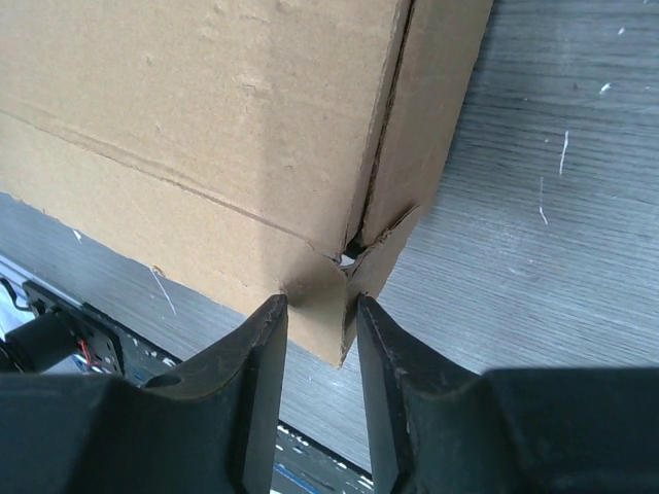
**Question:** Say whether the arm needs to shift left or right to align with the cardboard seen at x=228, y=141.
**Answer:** left

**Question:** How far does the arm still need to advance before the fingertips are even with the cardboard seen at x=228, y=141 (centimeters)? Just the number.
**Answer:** 3.1

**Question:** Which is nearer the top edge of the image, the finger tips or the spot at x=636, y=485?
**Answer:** the finger tips

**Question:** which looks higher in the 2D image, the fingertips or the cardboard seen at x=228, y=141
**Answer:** the cardboard seen at x=228, y=141

